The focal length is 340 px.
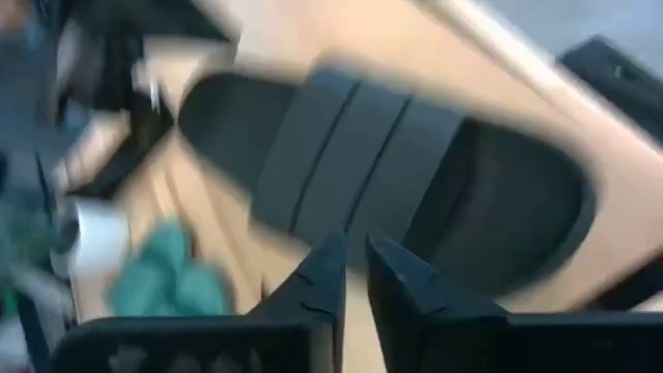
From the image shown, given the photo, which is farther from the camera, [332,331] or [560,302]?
[560,302]

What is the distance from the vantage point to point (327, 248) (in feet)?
0.283

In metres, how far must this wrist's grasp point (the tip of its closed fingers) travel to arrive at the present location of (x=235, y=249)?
0.360

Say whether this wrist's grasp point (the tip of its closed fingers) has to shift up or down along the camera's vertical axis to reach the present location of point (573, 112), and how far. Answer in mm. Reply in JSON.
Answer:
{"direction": "up", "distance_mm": 82}

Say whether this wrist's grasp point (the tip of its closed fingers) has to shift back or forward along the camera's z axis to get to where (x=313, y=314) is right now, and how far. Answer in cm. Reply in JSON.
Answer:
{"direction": "back", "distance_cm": 5.2}

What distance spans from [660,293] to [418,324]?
286mm

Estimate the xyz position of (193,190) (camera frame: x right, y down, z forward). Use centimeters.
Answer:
(-20.2, 0.4, 49.9)

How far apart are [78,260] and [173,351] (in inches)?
23.66

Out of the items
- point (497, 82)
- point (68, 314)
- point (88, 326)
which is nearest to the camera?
point (88, 326)

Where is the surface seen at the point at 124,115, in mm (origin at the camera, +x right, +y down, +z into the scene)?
(-294, -103, 481)

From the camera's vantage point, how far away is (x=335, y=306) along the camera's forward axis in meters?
0.061

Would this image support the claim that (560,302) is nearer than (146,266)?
Yes

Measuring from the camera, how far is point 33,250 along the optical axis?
0.456 meters

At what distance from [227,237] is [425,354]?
0.419m

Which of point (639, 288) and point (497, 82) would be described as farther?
point (497, 82)

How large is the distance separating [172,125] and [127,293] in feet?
0.855

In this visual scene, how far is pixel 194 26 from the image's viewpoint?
211mm

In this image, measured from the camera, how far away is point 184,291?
427 mm

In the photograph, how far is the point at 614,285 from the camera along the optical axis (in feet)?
0.833

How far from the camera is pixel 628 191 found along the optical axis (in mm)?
256

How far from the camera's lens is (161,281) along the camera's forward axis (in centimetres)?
43.6

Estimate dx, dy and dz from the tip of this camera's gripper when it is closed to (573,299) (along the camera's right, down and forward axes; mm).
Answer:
(183, 71, 155)

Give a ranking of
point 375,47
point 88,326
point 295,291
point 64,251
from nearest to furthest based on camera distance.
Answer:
point 88,326, point 295,291, point 375,47, point 64,251

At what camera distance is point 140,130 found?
55.6 centimetres

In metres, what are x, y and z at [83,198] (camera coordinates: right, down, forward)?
(-0.401, 0.018, 0.545)

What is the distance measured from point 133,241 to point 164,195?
0.099 m

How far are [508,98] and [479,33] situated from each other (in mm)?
75
